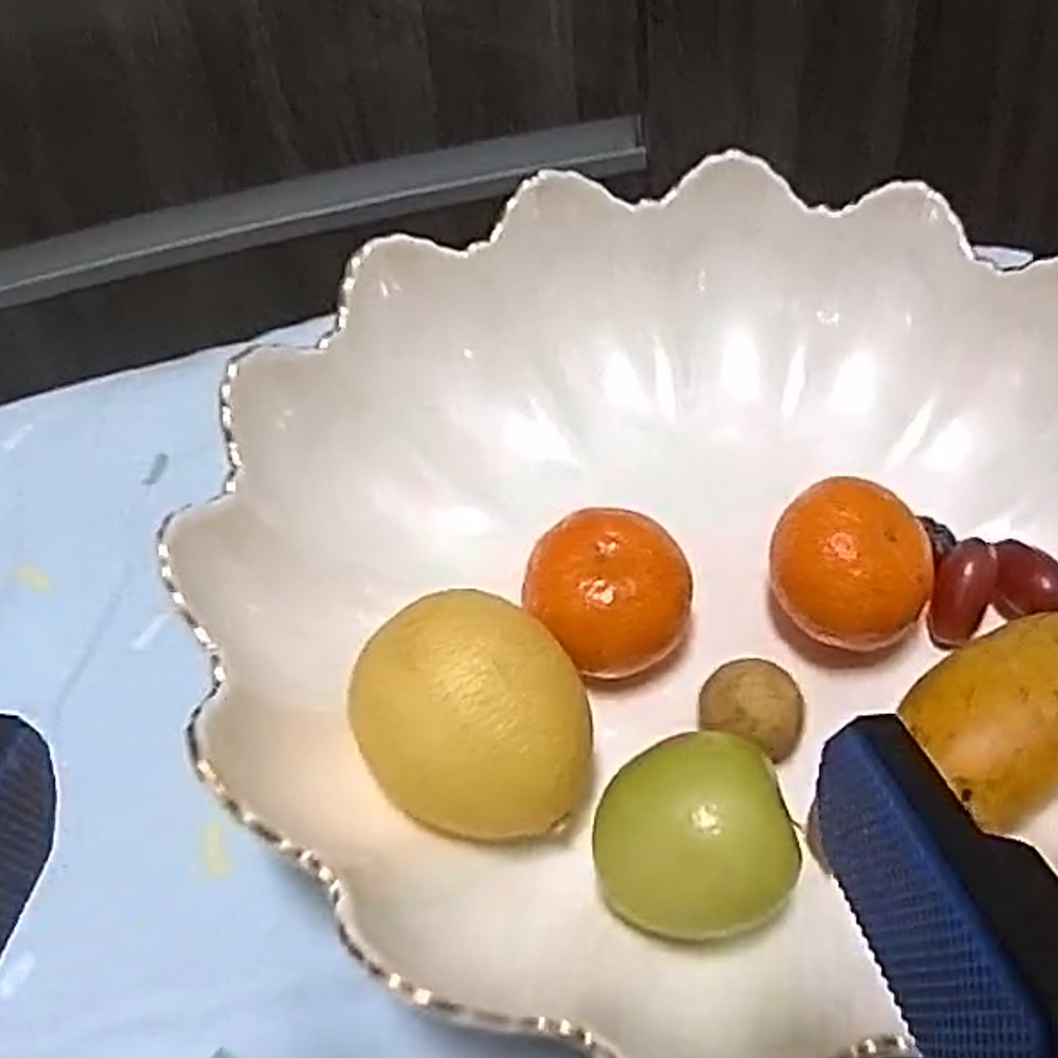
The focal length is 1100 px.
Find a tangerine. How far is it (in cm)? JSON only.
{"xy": [611, 584], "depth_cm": 27.7}
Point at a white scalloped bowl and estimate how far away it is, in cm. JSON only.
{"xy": [710, 350], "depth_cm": 35.8}
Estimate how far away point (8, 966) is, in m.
0.254
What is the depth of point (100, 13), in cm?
50.5
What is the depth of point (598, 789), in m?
0.272
